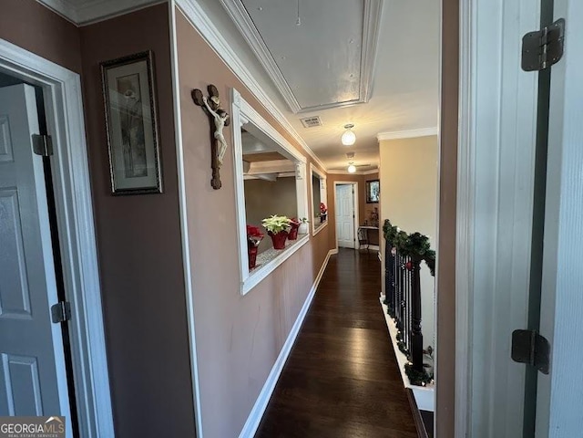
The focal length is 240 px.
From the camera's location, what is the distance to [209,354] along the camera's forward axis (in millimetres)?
1218

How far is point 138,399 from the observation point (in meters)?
1.17

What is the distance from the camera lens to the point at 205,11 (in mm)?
1146

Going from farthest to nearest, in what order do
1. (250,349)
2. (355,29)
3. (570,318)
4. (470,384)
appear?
(250,349) > (355,29) > (470,384) > (570,318)

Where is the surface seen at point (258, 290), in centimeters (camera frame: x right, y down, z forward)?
(-26, 55, 185)

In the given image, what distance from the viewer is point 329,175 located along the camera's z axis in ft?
23.2

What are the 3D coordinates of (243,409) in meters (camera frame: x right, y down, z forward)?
(-0.31, 1.23, 1.56)

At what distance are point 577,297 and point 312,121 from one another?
8.45 ft

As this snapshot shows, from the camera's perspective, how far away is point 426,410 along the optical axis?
1.82 meters

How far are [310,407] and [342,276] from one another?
3.33m

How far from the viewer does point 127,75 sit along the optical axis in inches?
41.0

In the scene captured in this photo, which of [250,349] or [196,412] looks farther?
[250,349]

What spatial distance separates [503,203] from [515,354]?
40 centimetres

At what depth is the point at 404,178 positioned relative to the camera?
348 cm

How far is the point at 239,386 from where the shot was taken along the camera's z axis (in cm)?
151

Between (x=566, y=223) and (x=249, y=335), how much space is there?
166 cm

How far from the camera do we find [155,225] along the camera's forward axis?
1.08 metres

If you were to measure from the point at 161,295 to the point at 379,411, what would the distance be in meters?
1.76

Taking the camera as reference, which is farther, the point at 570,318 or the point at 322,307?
the point at 322,307

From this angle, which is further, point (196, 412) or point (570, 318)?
point (196, 412)

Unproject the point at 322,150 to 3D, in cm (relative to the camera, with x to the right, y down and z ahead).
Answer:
(55, -123, 432)

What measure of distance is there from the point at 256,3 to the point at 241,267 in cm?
138

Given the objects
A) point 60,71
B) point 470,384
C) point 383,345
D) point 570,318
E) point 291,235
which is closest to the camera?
point 570,318
